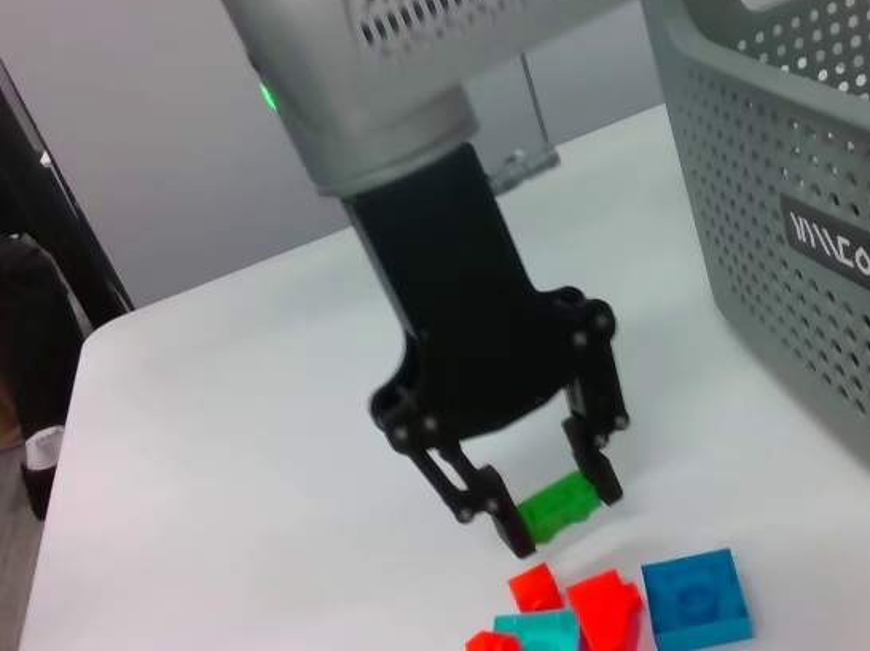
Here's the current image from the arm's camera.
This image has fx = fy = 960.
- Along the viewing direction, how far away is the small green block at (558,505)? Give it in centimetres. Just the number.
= 35.6
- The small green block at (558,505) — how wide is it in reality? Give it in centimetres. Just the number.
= 1.6
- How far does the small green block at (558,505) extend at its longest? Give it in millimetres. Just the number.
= 27
